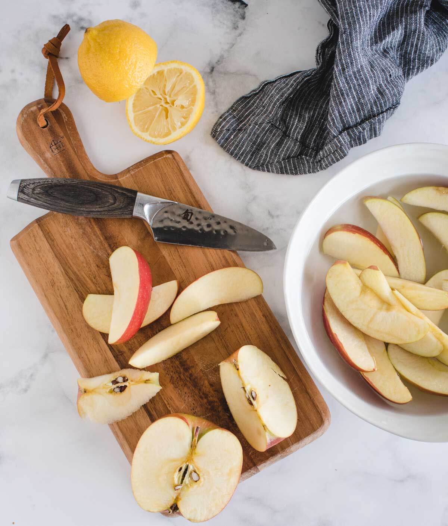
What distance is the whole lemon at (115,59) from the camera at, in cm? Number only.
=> 41.4
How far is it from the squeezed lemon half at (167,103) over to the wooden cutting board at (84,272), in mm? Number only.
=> 142
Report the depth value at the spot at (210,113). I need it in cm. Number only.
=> 47.7
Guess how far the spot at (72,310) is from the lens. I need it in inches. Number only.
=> 18.0
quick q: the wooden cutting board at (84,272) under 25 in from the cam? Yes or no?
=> yes
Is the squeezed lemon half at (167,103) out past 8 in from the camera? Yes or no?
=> yes
